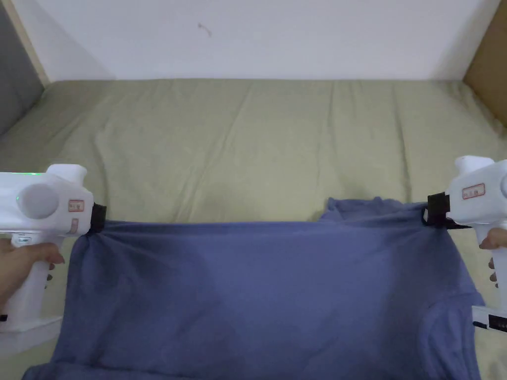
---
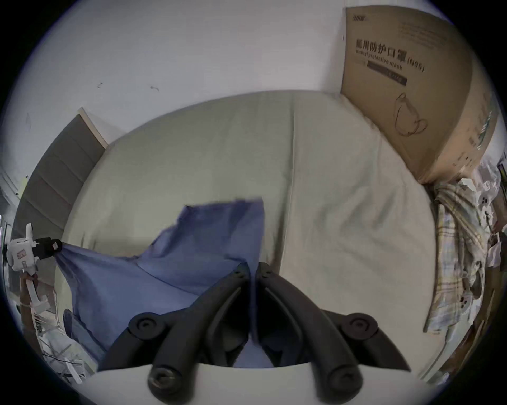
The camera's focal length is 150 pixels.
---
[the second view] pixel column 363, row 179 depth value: 261 millimeters
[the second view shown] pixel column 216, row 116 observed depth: 468 millimeters
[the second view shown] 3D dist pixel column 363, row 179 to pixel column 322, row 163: 98 millimeters
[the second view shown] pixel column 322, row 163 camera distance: 293 millimeters
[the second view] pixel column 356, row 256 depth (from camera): 192 millimeters
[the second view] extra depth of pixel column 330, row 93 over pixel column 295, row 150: 213 millimeters
